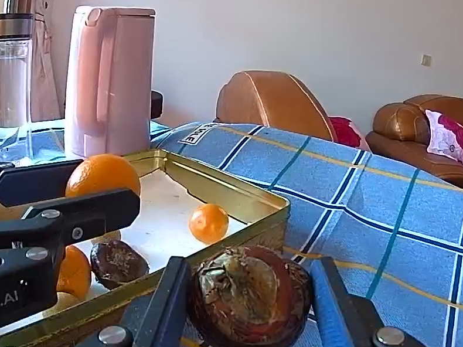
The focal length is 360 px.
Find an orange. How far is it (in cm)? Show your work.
Position in the image: (209, 220)
Edge pixels: (195, 237), (223, 209)
Apparent size = sqrt((223 - 195)**2 + (237 - 209)**2) = 40 px
Physical size ~ 3.5 cm
Distance = focal length * physical size / apparent size = 360 * 3.5 / 40 = 31.5 cm
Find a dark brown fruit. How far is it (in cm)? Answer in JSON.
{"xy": [248, 297], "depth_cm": 10.3}
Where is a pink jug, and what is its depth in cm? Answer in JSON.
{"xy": [112, 40], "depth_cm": 41.3}
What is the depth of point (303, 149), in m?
0.475
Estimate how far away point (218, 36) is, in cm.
238.9
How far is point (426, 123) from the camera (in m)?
2.310
